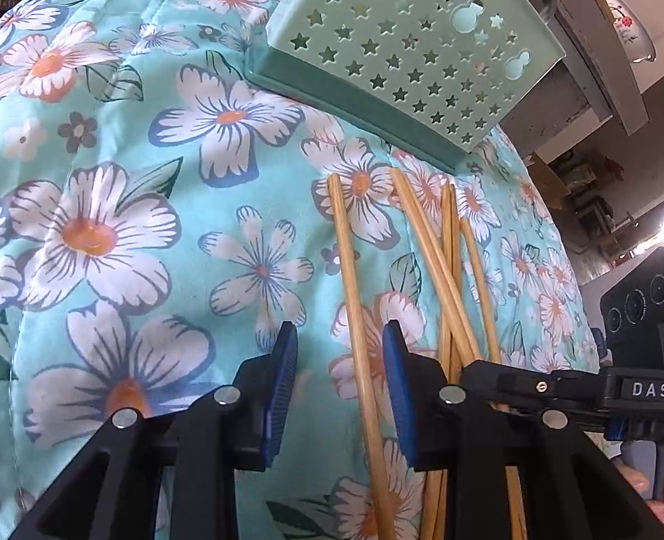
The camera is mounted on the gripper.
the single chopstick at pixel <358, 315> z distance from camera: 14.2 cm
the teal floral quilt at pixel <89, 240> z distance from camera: 9.4 cm
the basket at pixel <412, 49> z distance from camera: 17.0 cm
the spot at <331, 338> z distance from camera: 13.4 cm
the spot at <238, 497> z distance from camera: 8.6 cm
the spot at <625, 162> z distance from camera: 312.5 cm
